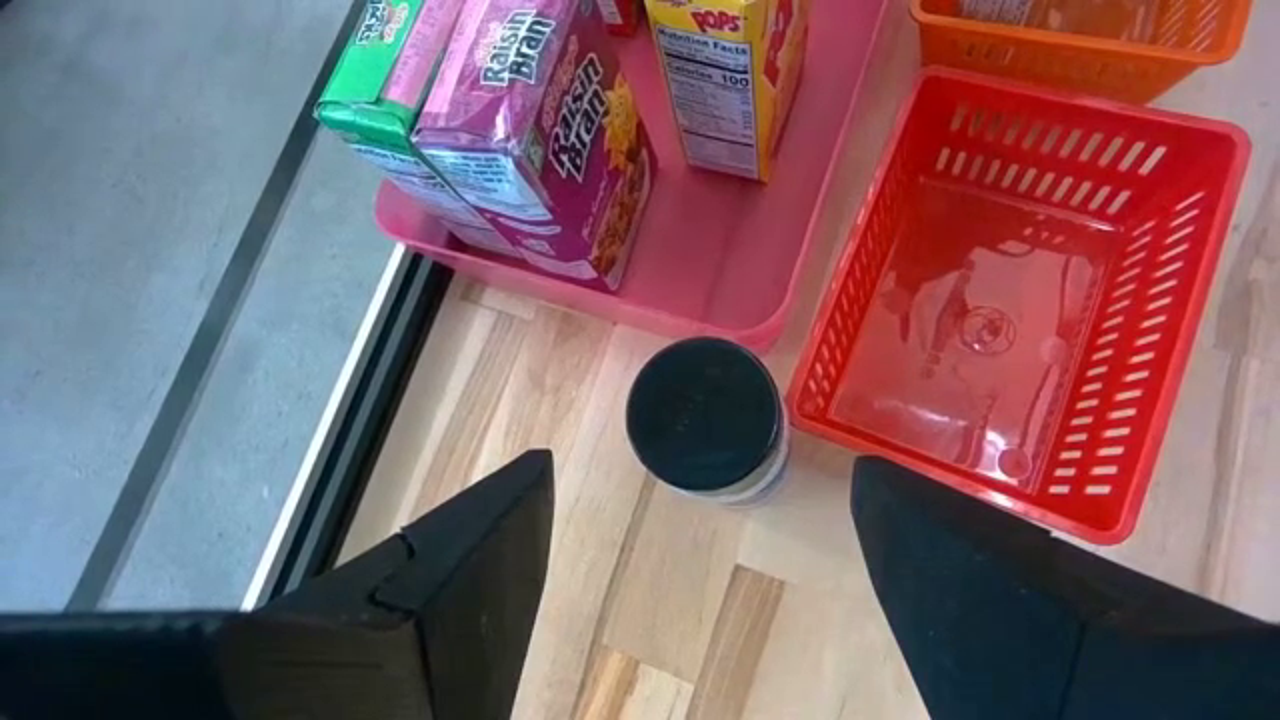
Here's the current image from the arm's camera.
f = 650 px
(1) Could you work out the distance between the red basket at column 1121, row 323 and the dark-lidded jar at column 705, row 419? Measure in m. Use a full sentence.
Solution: distance from the red basket at column 1121, row 323 to the dark-lidded jar at column 705, row 419 is roughly 0.180 metres
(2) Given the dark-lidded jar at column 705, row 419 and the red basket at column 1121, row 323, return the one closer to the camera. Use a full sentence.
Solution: Depth-wise, of the dark-lidded jar at column 705, row 419 and the red basket at column 1121, row 323, the nearer is the dark-lidded jar.
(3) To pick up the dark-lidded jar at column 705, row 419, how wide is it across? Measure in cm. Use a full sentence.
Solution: The true width of the dark-lidded jar at column 705, row 419 is 4.5 centimetres.
